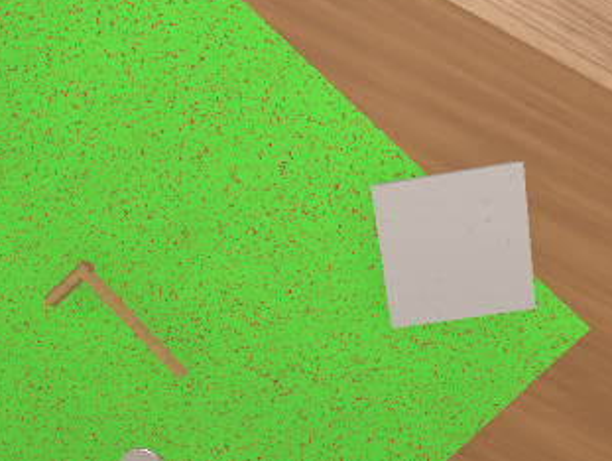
how far away is the hex key located at (119, 308) from the camera in this shot
Answer in centimeters. Answer: 22.8 centimeters
Please verify whether the lens is less than 12 centimeters from the spot at pixel (353, 377). True or false? Answer: false
i need the depth for the tile located at (455, 245)
Answer in centimeters. Answer: 20.6 centimeters
How far apart are the spot at pixel (345, 420) and the spot at pixel (542, 263) in real space, point to point? Answer in centimeters. Answer: 10.2 centimeters
